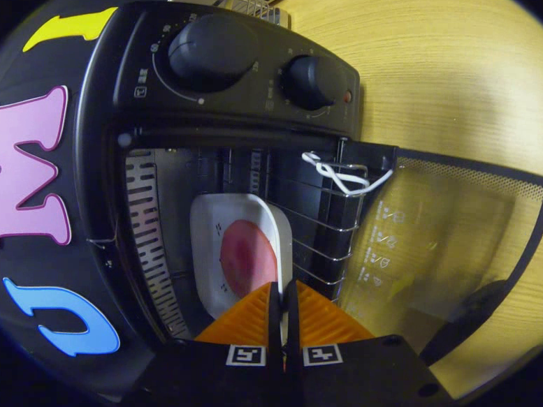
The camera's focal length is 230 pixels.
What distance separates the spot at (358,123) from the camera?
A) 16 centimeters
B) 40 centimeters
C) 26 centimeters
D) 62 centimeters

A) 16 centimeters

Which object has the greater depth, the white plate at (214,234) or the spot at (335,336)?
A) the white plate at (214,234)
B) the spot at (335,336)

A) the white plate at (214,234)

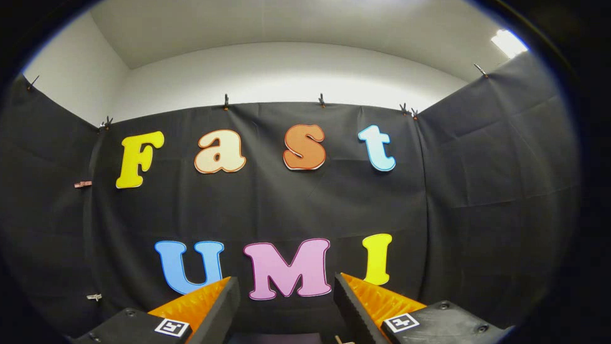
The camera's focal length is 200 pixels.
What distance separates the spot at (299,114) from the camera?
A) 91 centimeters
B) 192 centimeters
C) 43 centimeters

A) 91 centimeters

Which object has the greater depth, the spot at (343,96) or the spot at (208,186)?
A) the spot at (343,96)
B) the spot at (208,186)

A) the spot at (343,96)

